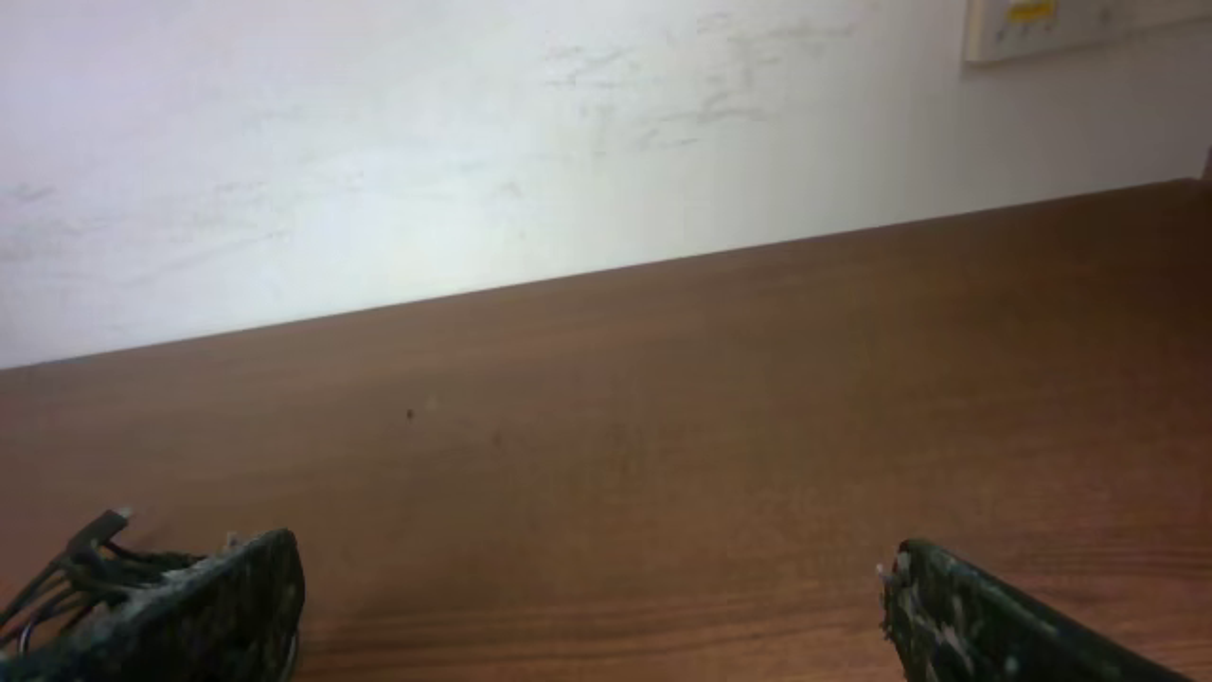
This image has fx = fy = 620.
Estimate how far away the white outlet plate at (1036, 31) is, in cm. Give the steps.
True size ≈ 13.3 cm
Edge pixels: (968, 31), (1125, 31)
Apparent size = 1125 - 968 = 157 px
Distance from the camera = focal length * true size / apparent size = 620 * 13.3 / 157 = 52.5 cm
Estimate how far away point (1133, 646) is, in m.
0.234
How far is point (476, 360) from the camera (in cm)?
51.4
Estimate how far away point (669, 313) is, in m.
0.527
